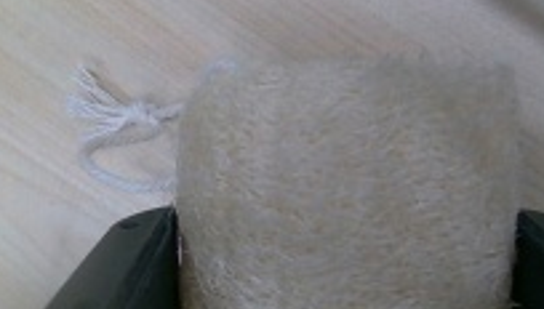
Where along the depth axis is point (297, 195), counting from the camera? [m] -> 0.078 m.
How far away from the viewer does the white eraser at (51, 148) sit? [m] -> No white eraser in this image.
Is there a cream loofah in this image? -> Yes.
